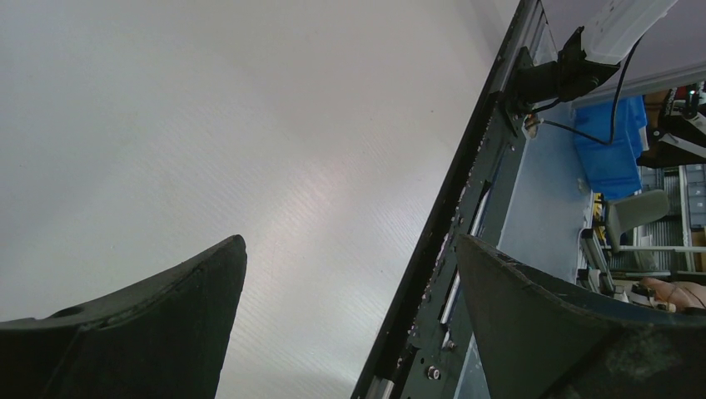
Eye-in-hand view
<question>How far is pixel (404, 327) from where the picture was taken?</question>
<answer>around 37.6 cm</answer>
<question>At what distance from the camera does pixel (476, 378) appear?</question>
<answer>around 46.0 cm</answer>
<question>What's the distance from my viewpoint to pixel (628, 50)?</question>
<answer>around 49.7 cm</answer>
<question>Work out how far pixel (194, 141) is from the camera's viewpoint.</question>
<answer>around 23.6 cm</answer>
